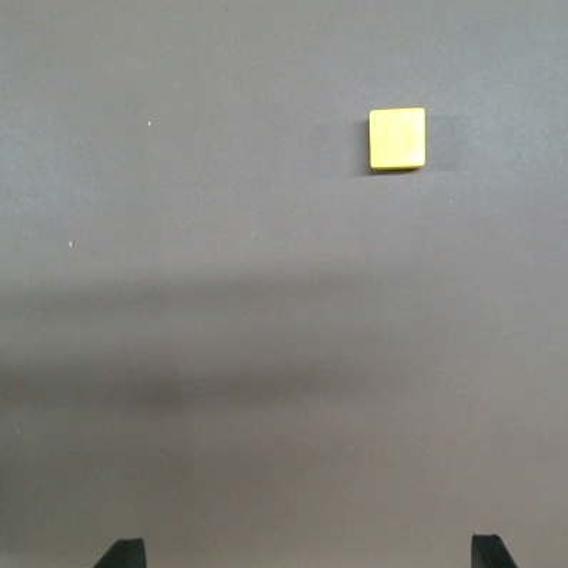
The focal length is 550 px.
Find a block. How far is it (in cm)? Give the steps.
Location: (394, 129)
Edges: (396, 109), (396, 169)
Apparent size = 169 − 109 = 60 px
Actual size ≈ 5.2 cm
Distance from the camera = focal length × actual size ÷ apparent size = 550 × 5.2 ÷ 60 = 47.7 cm
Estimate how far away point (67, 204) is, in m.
0.58
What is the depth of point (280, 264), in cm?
58.0
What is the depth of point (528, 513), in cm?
63.4
